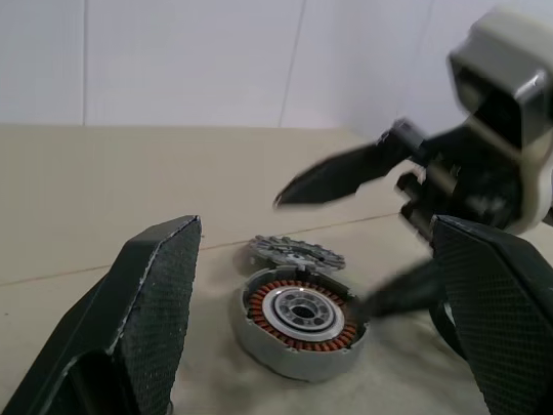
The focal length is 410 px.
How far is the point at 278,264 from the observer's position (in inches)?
13.28

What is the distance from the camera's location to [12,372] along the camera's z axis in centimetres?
21.3

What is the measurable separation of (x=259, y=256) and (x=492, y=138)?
22.0cm

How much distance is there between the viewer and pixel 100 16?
0.530 m

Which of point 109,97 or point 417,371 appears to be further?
point 109,97

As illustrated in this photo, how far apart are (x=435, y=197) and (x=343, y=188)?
4.7 cm

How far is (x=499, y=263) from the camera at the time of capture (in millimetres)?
73

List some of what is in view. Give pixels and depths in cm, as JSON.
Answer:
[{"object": "notched silver disc", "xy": [297, 250], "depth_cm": 35.3}]

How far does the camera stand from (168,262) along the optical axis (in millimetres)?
79

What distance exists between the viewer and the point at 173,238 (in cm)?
8.4

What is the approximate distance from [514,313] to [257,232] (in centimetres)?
33.0

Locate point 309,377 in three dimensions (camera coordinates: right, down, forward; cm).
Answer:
(2.0, 10.1, 24.1)

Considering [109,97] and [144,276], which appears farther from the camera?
[109,97]

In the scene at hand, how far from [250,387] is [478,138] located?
0.180 m

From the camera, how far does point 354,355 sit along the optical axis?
25.4cm

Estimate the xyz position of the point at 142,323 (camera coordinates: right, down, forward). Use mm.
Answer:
(-22, 19, 67)

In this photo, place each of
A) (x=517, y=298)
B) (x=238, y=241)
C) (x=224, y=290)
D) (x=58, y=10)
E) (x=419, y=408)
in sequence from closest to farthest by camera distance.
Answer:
(x=517, y=298), (x=419, y=408), (x=224, y=290), (x=238, y=241), (x=58, y=10)

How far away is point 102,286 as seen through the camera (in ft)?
0.224
